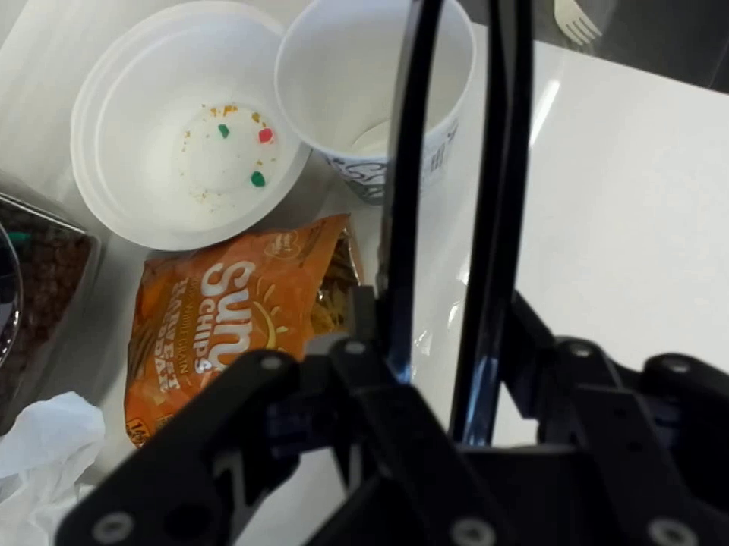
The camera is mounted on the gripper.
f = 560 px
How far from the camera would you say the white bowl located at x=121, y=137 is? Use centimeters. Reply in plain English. Seen from the camera, the white bowl located at x=121, y=137 lies at a depth of 35.3cm.
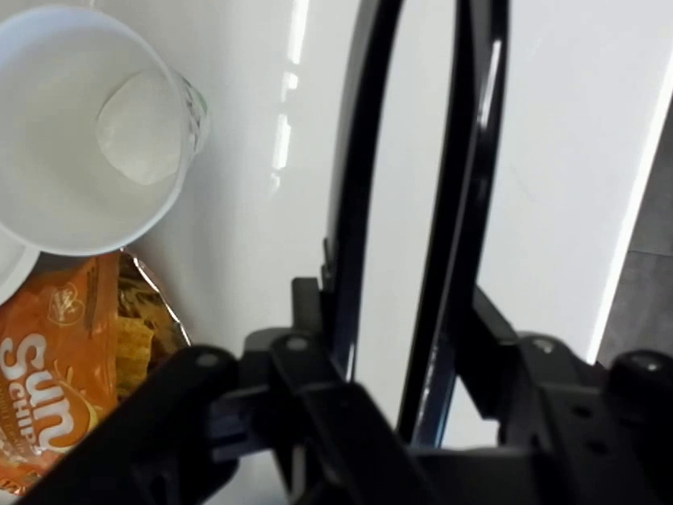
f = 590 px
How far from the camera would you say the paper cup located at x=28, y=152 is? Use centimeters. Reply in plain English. Seen from the camera, the paper cup located at x=28, y=152 lies at a depth of 24.3cm.
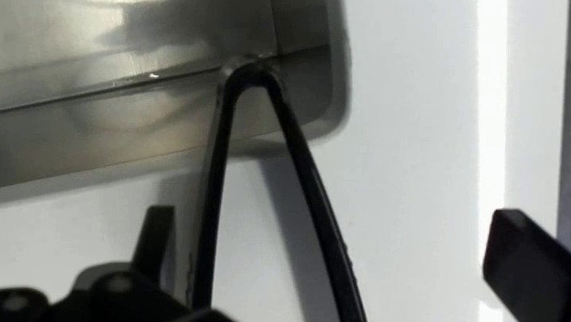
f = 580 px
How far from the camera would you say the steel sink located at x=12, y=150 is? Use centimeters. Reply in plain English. Seen from the camera, the steel sink located at x=12, y=150 lies at a depth of 26.9cm.
